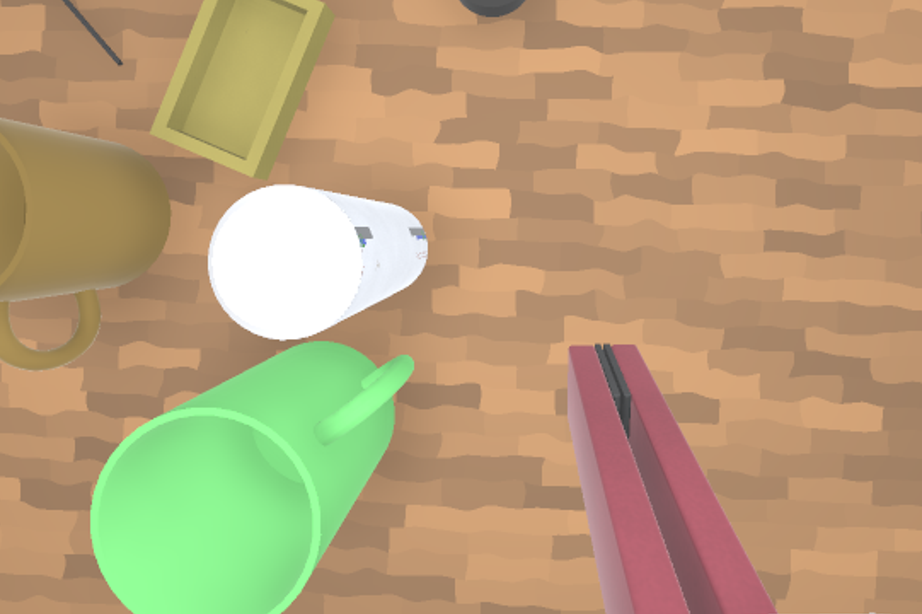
forward gripper travel left to the tray at column 242, row 70:
8.0 inches.
the mug at column 69, row 229 left or right of hand:
Left.
the tray at column 242, row 70 side-to-side offset from the jaws:
Left 7.1 inches.
TCP to pixel column 28, row 17 along tool axis:
8.6 inches.
end effector lateral offset to the can at column 311, row 258:
Left 3.5 inches.
lateral correction for the mug at column 236, row 497:
Left.
forward gripper travel left to the can at column 311, row 258:
1.9 inches.
gap fingertips pixel column 793, row 67:
10.2 inches.
